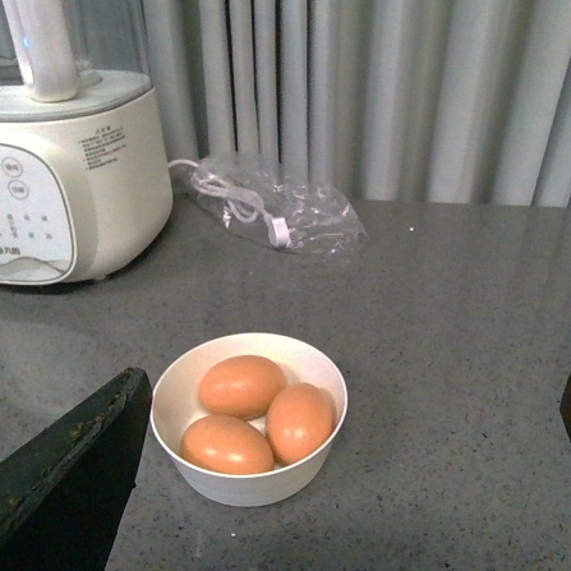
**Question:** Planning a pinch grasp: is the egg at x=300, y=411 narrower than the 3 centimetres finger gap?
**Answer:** No

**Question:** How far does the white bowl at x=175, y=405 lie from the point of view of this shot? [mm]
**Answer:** Roughly 328 millimetres from the viewpoint.

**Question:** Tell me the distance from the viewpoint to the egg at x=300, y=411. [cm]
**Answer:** It's roughly 30.6 centimetres from the lens.

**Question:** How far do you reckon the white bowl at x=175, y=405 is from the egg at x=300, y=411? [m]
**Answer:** Around 0.084 metres.

